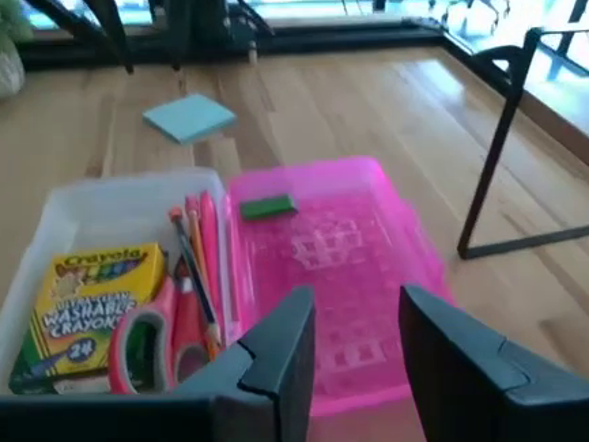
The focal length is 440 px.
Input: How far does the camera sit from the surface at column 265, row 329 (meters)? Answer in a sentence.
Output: The surface at column 265, row 329 lies at roughly 0.08 m from the camera.
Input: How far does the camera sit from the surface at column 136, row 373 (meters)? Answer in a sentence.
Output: The surface at column 136, row 373 lies at roughly 0.25 m from the camera.
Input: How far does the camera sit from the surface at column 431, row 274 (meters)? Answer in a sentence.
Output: The surface at column 431, row 274 lies at roughly 0.29 m from the camera.
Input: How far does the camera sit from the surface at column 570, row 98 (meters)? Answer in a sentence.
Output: The surface at column 570, row 98 lies at roughly 0.24 m from the camera.
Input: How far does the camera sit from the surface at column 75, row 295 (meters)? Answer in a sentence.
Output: The surface at column 75, row 295 lies at roughly 0.28 m from the camera.
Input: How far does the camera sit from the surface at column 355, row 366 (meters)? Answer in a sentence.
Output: The surface at column 355, row 366 lies at roughly 0.28 m from the camera.
